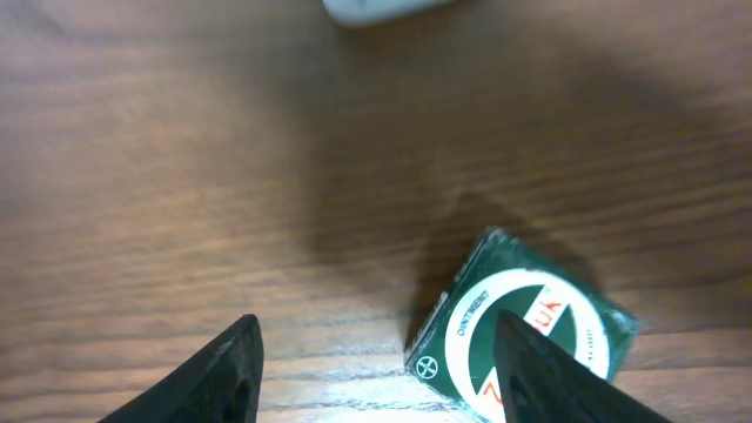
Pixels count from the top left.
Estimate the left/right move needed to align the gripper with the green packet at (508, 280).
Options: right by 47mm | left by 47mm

right by 47mm

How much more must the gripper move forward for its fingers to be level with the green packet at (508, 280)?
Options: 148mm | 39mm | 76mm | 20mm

39mm

